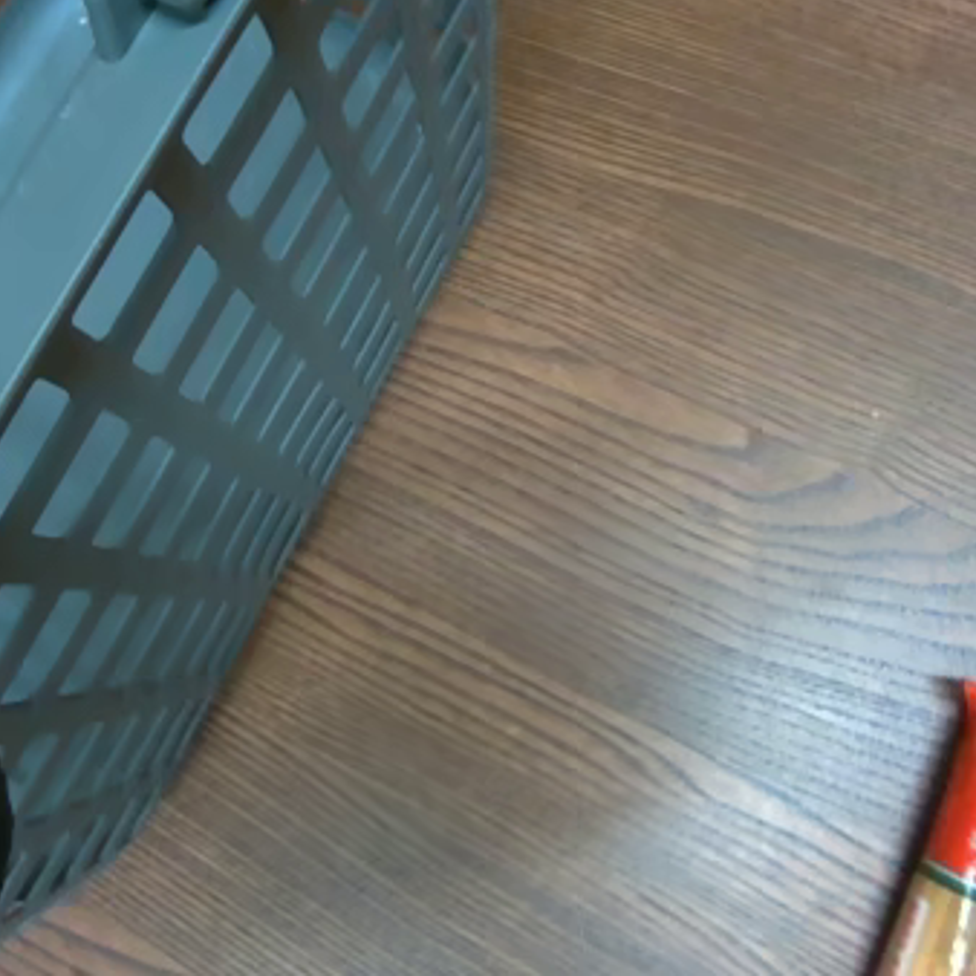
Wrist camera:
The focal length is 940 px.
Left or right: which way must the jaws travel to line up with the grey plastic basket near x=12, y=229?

The grey plastic basket near x=12, y=229? left.

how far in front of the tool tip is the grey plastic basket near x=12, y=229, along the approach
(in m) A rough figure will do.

About 0.06 metres, forward only.

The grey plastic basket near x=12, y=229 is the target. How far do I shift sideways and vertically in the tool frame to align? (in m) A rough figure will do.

It's 0.07 metres left and 0.04 metres up in the gripper's frame.

